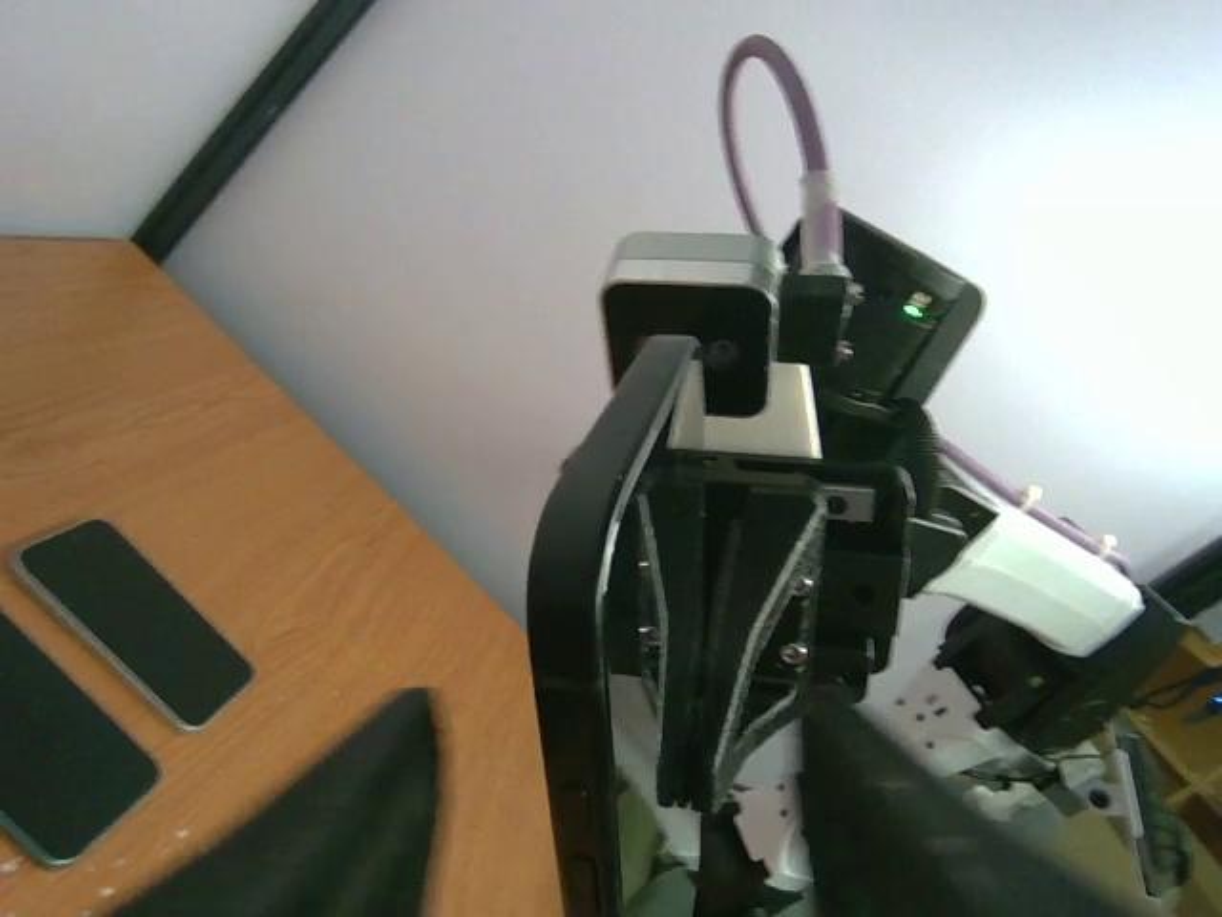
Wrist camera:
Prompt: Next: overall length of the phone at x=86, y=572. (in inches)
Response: 5.8

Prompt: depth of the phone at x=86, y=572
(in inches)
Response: 17.6

